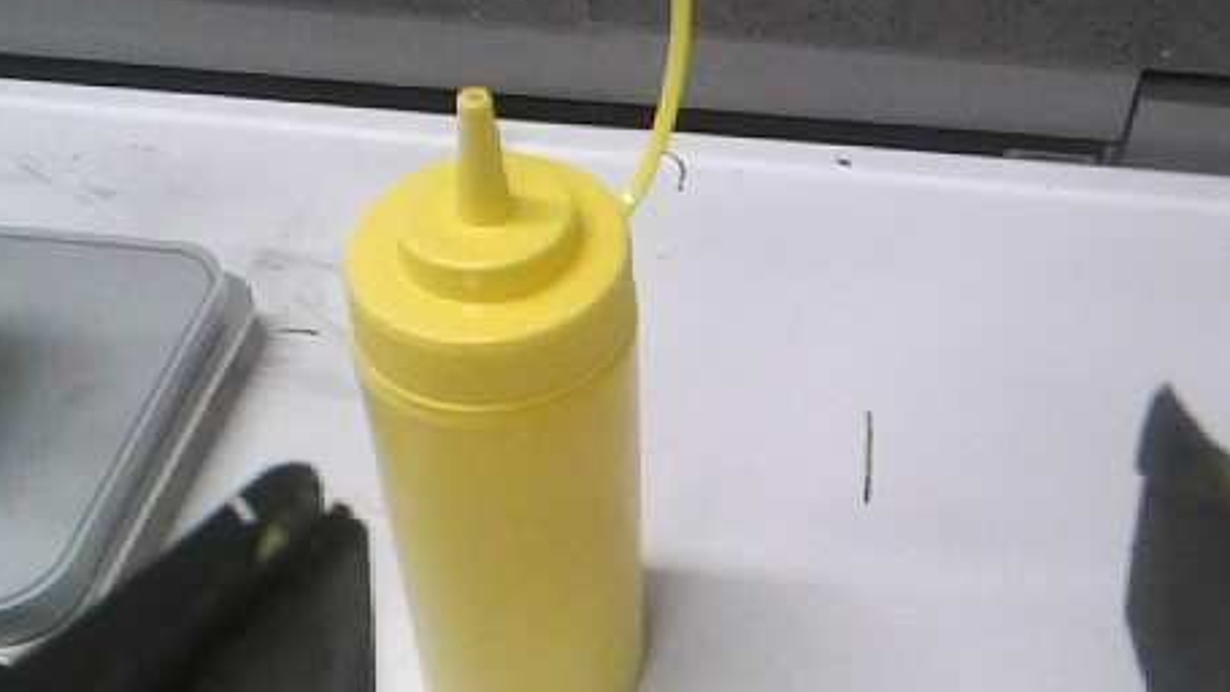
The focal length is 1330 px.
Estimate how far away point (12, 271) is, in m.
0.444
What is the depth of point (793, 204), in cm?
53.9
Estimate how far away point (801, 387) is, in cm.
46.5
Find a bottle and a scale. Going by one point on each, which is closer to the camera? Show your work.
Bottle: at (490, 263), depth ≈ 26.4 cm
Scale: at (4, 520), depth ≈ 37.1 cm
Compare the depths: 26.4 < 37.1
Closer to the camera: bottle
